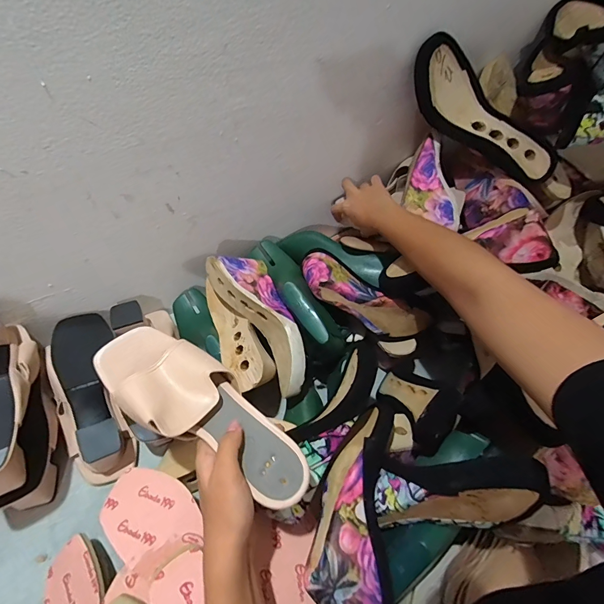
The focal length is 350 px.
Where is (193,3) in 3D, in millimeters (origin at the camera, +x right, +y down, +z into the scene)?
(-106, -291, 346)

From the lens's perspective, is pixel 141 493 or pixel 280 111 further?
pixel 280 111

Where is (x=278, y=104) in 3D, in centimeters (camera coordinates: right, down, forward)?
(-3.0, -25.9, 46.5)

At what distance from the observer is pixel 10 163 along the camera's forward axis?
1.233ft

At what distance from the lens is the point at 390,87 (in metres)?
0.530

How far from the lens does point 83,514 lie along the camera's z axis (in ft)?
1.610

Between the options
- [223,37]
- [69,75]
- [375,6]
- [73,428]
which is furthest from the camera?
[73,428]

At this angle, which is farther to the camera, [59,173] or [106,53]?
[59,173]

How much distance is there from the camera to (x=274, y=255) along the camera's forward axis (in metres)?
0.616

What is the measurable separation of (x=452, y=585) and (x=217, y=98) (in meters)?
0.619

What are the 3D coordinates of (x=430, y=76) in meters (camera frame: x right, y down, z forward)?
(0.181, -0.318, 0.500)

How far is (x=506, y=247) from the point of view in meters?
0.477

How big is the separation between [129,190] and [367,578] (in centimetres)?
51.3

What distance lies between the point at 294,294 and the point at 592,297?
0.347 metres

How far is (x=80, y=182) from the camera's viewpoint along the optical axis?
0.421 metres

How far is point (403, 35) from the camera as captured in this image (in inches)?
18.65

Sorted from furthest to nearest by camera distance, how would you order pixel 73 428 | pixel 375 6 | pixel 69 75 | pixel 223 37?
pixel 73 428, pixel 375 6, pixel 223 37, pixel 69 75

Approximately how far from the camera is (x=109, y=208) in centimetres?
46.7

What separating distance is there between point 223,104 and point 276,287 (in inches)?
9.85

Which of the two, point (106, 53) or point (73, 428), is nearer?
point (106, 53)

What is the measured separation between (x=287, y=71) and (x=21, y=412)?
1.688ft

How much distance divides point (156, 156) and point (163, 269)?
21.4cm

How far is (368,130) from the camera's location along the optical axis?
0.577m
